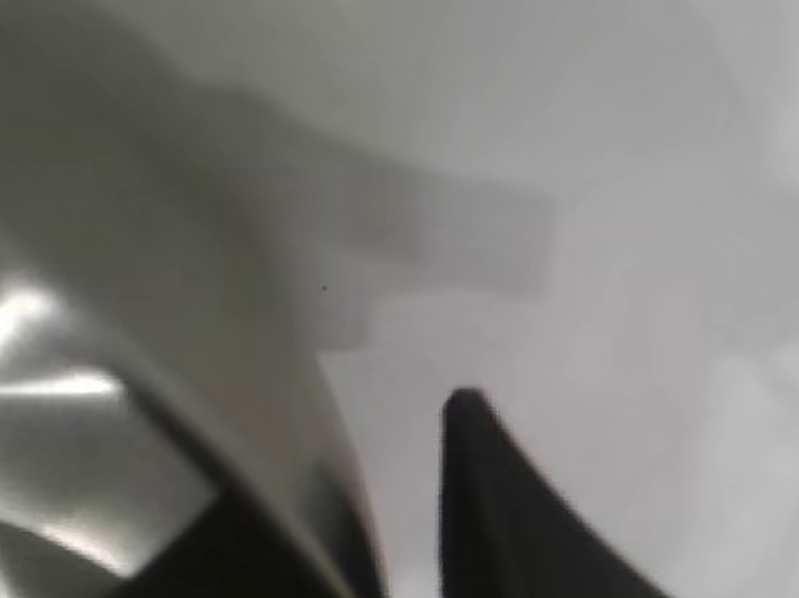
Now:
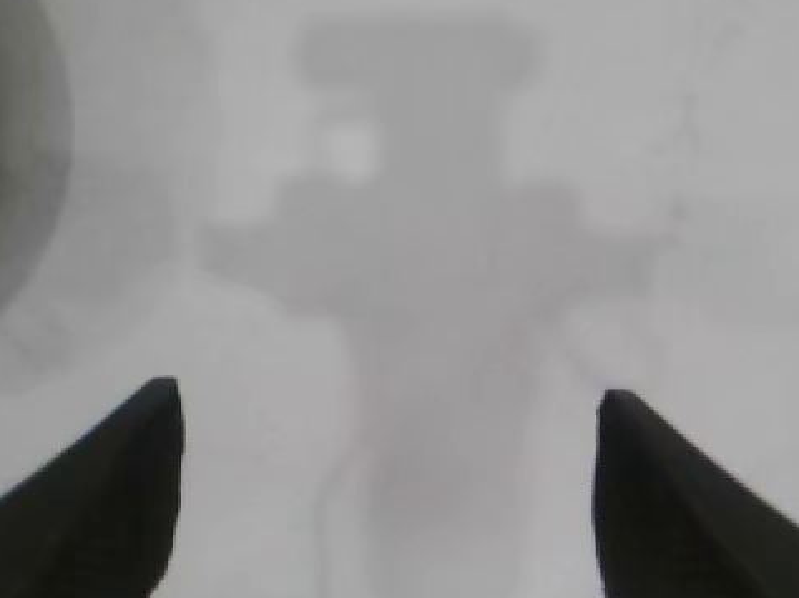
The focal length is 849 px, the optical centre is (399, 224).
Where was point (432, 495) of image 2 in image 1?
out of view
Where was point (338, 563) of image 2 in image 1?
out of view
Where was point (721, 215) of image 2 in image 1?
out of view
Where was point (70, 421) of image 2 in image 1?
out of view
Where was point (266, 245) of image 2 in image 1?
out of view
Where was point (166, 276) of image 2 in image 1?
out of view
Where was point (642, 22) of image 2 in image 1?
out of view
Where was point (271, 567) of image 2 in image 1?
out of view
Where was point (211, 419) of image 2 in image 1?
out of view
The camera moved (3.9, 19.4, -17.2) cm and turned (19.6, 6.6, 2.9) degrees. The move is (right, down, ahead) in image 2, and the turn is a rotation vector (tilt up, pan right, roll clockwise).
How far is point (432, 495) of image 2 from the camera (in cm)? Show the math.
Same point in image 1: out of view, so can't triangulate
Estimated depth ≈ 36.0 cm
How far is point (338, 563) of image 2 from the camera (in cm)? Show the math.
Same point in image 1: out of view, so can't triangulate
Estimated depth ≈ 36.2 cm
